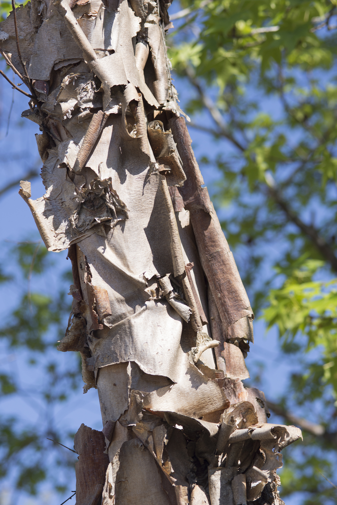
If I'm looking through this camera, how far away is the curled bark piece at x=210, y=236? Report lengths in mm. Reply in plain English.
I'd estimate 826 mm.
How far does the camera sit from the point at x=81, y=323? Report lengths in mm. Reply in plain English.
779 mm from the camera.
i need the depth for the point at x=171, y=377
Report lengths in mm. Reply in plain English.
I'd estimate 726 mm.
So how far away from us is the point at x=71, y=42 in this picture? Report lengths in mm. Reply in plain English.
832 mm or so.
